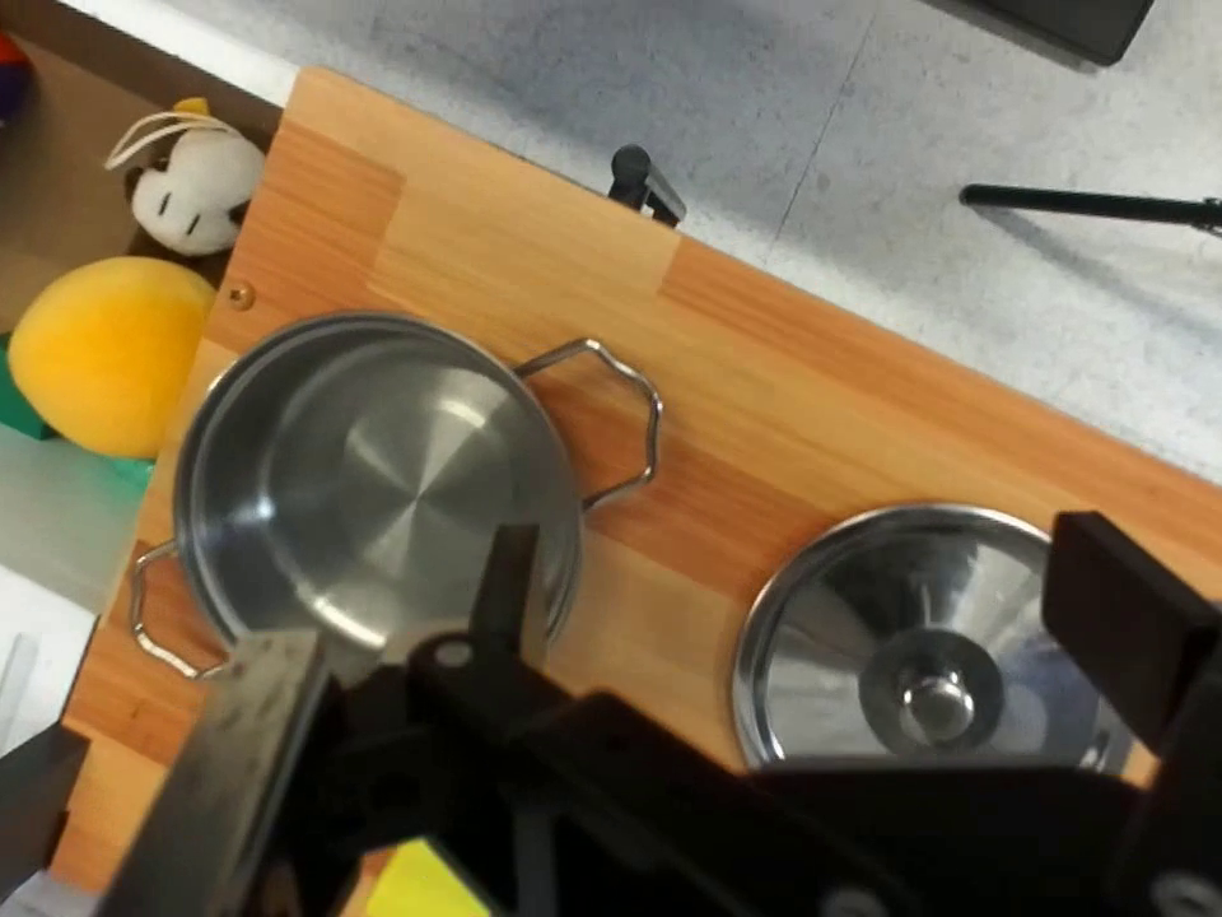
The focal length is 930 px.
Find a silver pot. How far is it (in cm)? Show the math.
Location: (372, 447)
Edge pixels: (174, 493), (605, 500)
Size in pixels = √((605 - 174)² + (500 - 493)²) = 431 px
Real size ≈ 10.6 cm
Depth = focal length · real size / size in pixels = 930 · 10.6 / 431 = 22.9 cm
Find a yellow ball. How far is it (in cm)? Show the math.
Location: (111, 326)
Edge pixels: (71, 439), (133, 257)
Size in pixels = √((133 - 71)² + (439 - 257)²) = 192 px
Real size ≈ 6.0 cm
Depth = focal length · real size / size in pixels = 930 · 6.0 / 192 = 29.1 cm
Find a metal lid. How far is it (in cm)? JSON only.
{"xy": [903, 664], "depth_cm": 24.1}
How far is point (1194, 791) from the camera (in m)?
0.077
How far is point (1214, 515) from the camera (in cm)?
22.7
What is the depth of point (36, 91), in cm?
34.6
